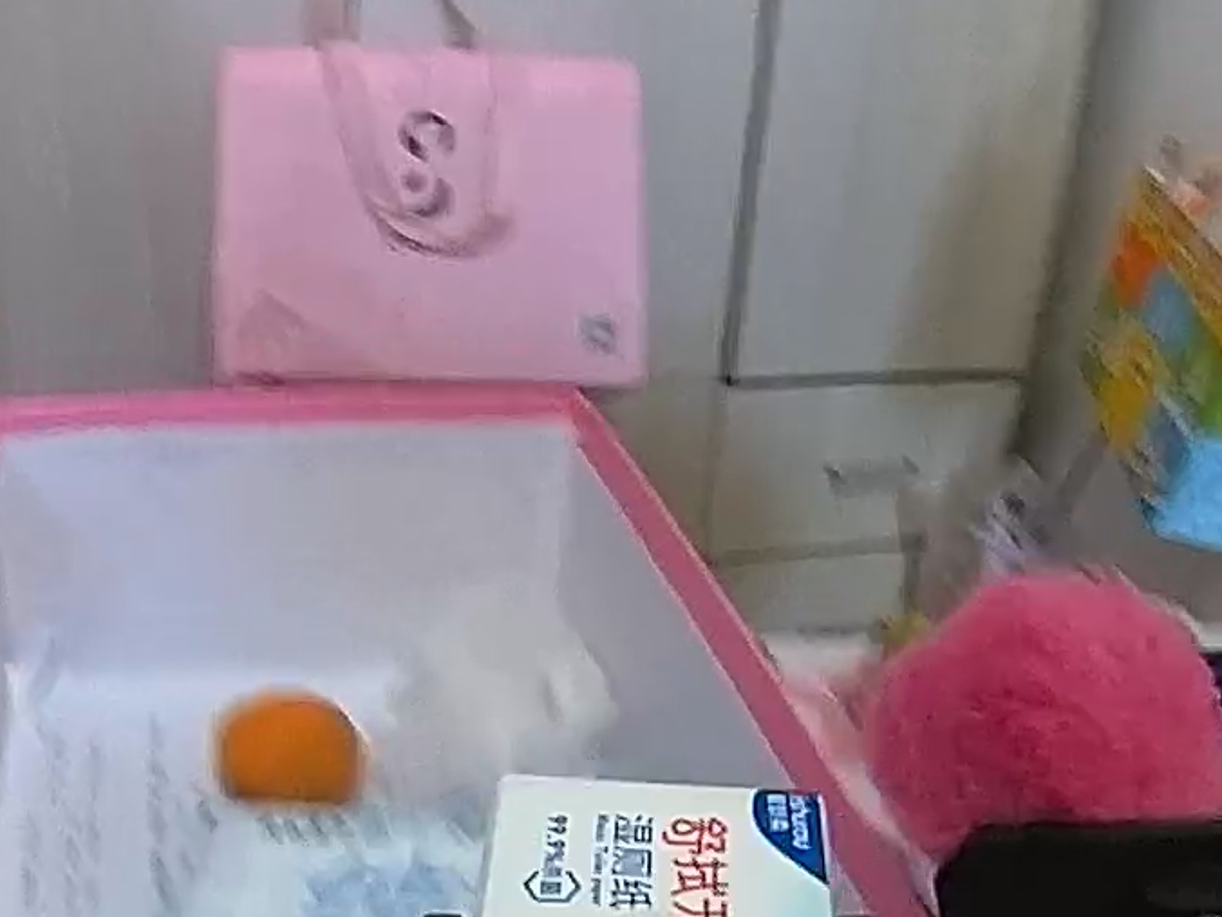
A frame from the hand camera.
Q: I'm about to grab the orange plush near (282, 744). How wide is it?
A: About 46 millimetres.
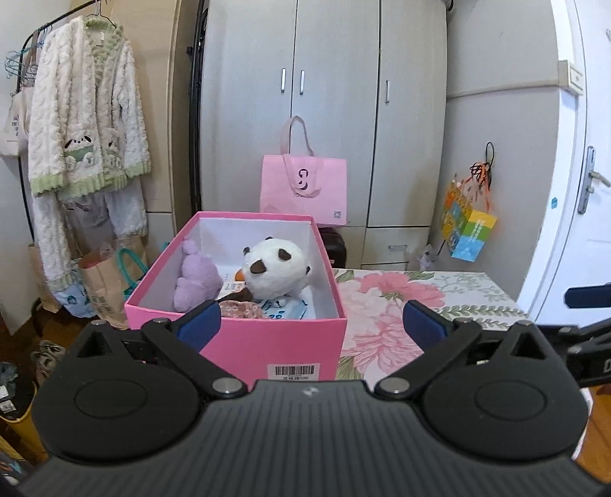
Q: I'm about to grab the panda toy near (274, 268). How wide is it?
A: About 83 millimetres.
